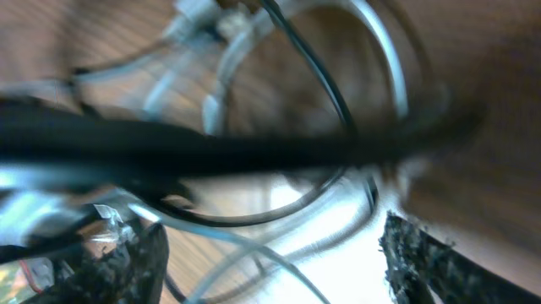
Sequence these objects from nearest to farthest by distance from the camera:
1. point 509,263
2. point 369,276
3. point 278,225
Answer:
1. point 509,263
2. point 369,276
3. point 278,225

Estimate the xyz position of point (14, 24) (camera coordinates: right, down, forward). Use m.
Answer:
(-0.254, -0.126, 0.274)

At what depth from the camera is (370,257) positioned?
0.379 ft

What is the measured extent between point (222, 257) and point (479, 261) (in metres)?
0.129

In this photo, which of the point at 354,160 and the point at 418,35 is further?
the point at 354,160

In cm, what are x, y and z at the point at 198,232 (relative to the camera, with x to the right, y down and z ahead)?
(-4.5, 5.3, 17.7)

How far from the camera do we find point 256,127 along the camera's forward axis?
0.135 m

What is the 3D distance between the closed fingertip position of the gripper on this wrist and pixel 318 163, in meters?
0.045

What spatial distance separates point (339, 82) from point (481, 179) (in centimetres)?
5.9

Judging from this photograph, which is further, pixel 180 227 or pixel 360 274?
pixel 180 227

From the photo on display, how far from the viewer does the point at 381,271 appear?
114mm

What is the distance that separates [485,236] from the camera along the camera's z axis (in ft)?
0.301

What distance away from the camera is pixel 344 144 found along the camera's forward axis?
0.113 meters

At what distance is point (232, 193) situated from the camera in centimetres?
15.3

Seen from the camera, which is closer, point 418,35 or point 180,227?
point 418,35

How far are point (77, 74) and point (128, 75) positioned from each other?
7.4cm

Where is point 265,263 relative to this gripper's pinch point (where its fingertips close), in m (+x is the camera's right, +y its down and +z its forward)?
(-0.001, 0.027, 0.055)

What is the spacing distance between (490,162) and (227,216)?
124mm

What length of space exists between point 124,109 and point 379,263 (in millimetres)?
187

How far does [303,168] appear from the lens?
125 mm

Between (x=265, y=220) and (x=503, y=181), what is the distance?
0.099 m

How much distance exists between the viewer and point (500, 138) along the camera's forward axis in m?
0.085

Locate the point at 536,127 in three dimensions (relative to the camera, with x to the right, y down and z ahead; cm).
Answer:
(7.9, -0.7, 8.0)

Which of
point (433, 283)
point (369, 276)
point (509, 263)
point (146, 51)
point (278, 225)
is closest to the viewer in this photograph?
point (433, 283)

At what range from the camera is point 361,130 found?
10.8cm

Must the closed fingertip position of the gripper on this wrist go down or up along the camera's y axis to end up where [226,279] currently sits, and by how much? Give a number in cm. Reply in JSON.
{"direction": "down", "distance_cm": 4.6}

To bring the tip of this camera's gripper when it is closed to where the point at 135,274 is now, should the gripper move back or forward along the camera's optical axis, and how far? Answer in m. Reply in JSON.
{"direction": "back", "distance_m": 0.022}
